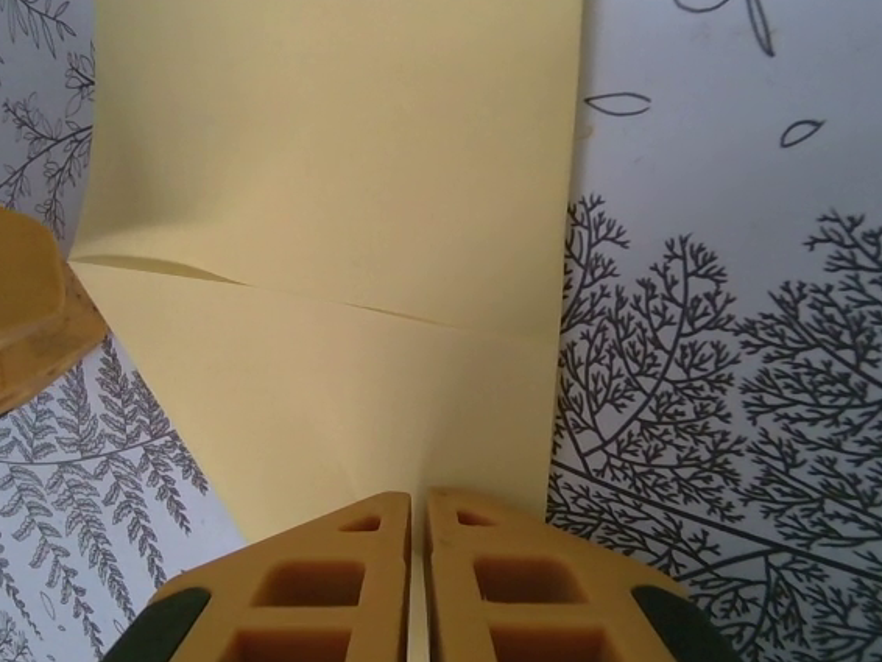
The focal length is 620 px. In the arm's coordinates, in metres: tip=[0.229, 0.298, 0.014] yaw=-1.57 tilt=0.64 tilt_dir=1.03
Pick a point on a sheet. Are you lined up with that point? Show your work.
Sheet: pixel (337, 161)
Going straight down, the gripper lands at: (426, 517)
Gap right in the picture ≈ -0.015 m
Gap up in the picture ≈ 0.055 m
Picture right, in the arm's axes = (cos(yaw), sin(yaw)) = (cos(-1.57), sin(-1.57)) = (0.001, -1.000)
Picture up, in the arm's axes = (-sin(yaw), cos(yaw)) = (1.000, 0.001)
Move = gap right × picture right + gap up × picture up = -0.015 × (0.001, -1.000) + 0.055 × (1.000, 0.001) = (0.055, 0.015) m
Target = tip + move = (0.229, 0.298) + (0.055, 0.015) = (0.284, 0.313) m
Distance to move = √(0.055² + 0.015²) = 0.057 m
Lined up (within 0.02 m)? 0.057 ≥ 0.02, so no
